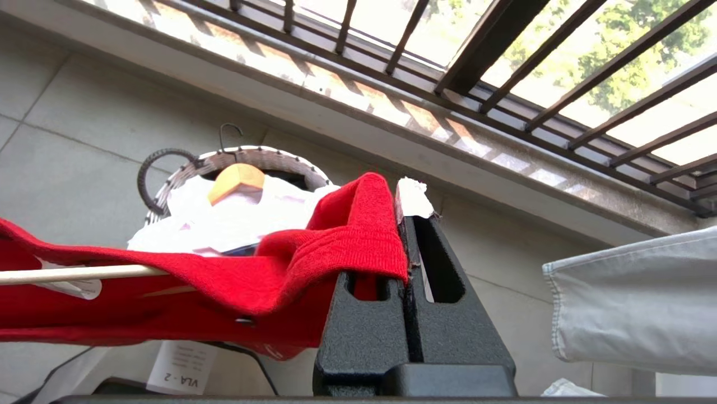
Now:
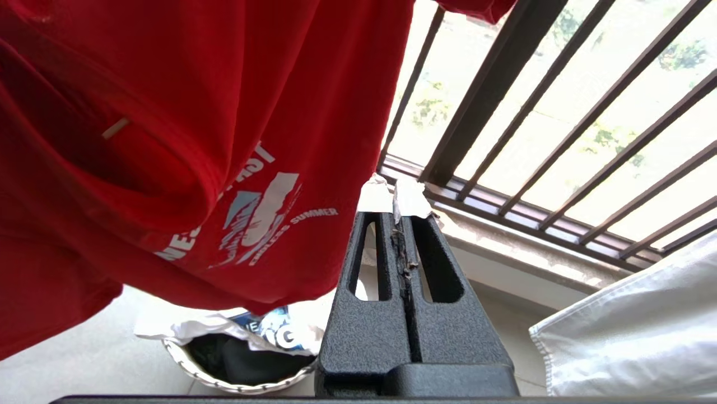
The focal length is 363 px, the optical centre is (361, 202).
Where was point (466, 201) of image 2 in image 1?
[490, 113]
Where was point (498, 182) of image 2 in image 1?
[532, 91]
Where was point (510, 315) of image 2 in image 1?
[518, 231]
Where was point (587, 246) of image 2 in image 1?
[618, 168]
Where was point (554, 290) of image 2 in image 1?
[571, 212]
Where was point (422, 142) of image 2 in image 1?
[446, 38]
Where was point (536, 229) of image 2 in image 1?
[565, 148]
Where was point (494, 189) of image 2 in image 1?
[528, 100]
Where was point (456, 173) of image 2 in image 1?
[484, 77]
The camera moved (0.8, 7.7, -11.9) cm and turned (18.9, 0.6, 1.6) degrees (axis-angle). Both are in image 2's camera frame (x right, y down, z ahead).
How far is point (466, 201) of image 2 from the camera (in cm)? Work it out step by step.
Same point in image 1: (490, 113)
Lens distortion: small
With the camera's turn undone = (490, 113) rotated by (-18.9, -0.6, -1.6) degrees = (482, 231)
Parallax in y = 231 - 201 = 30 px
Pixels from centre = 231 - 202 = 29 px
Depth = (focal length * move down - pixels from centre * move ahead) / parallax = (363 * 7.7 - 29 * (-11.9)) / 30 = (2795.1 - (-345.1)) / 30 = 3140.2 / 30 = 104.7 cm
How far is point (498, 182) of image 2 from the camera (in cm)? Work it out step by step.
Same point in image 1: (532, 91)
Lens distortion: small
With the camera's turn undone = (532, 91) rotated by (-18.9, -0.6, -1.6) degrees = (518, 210)
Parallax in y = 210 - 182 = 28 px
Pixels from centre = 210 - 202 = 8 px
Depth = (focal length * move down - pixels from centre * move ahead) / parallax = (363 * 7.7 - 8 * (-11.9)) / 28 = (2795.1 - (-95.2)) / 28 = 2890.3 / 28 = 103.2 cm
